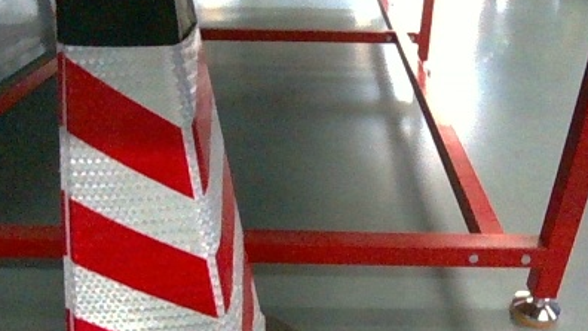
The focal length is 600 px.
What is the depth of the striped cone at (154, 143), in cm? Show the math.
Actual span: about 15.9 cm
Edge pixels: (61, 148), (222, 140)
Apparent span = sqrt((222 - 61)^2 + (148 - 140)^2) = 161 px
Distance = focal length * actual span / apparent span = 600 * 15.9 / 161 = 59.3 cm
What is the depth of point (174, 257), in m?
0.58
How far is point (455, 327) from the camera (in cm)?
98.9
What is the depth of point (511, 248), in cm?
93.8
